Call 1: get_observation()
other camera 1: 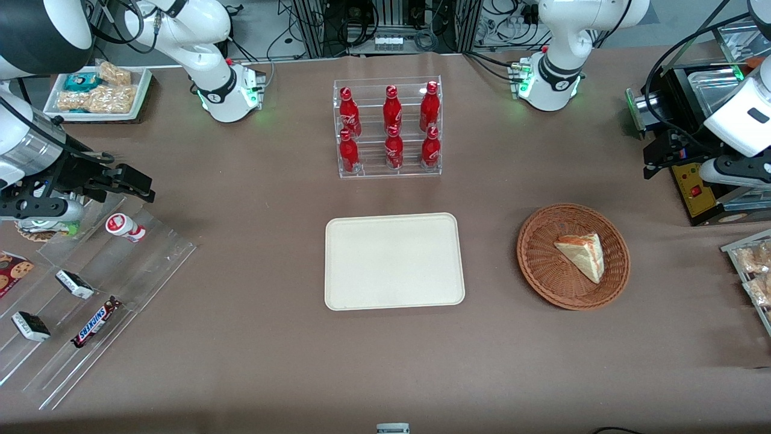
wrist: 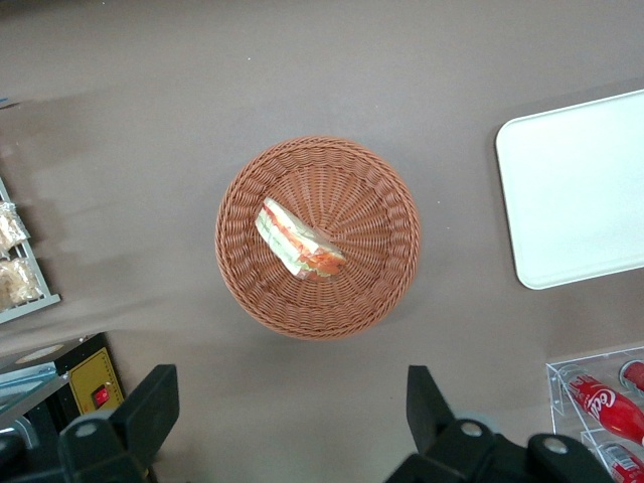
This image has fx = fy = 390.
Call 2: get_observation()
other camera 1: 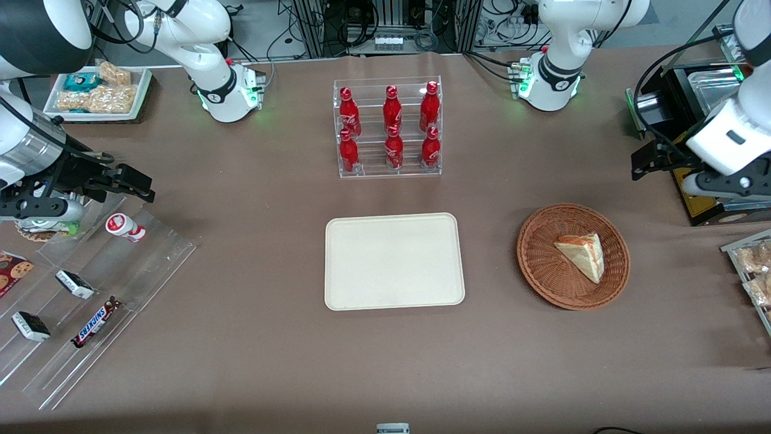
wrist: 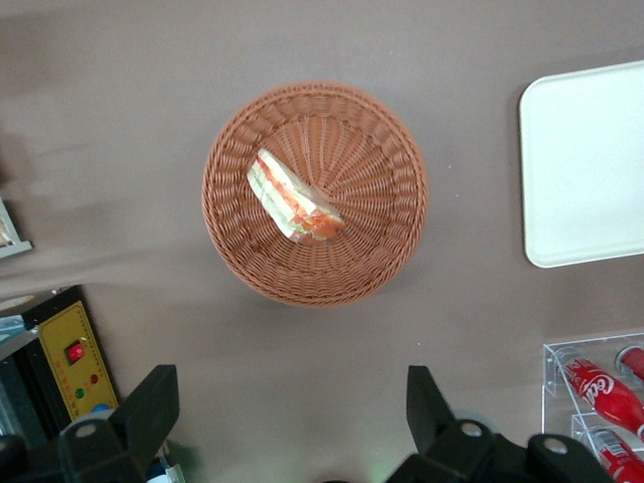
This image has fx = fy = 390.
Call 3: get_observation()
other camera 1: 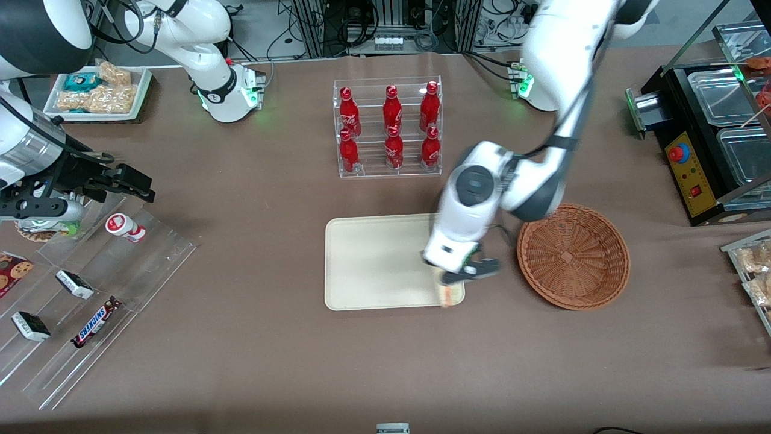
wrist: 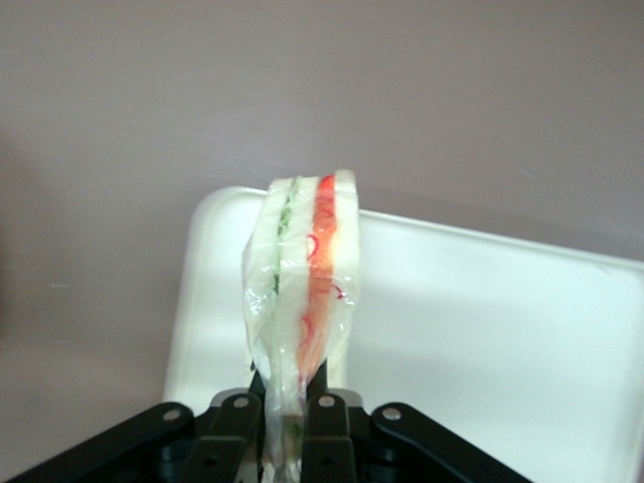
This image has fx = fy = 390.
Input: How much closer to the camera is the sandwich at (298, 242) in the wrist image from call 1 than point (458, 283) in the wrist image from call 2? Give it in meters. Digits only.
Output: 0.089
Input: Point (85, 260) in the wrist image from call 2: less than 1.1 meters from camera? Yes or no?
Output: Yes
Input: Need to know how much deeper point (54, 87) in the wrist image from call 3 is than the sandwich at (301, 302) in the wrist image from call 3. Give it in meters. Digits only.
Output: 0.136
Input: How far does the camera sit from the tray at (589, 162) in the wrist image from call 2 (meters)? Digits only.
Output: 0.541
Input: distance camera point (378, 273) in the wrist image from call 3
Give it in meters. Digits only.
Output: 0.301
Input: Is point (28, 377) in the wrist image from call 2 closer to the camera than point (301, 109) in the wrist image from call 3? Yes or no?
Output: No
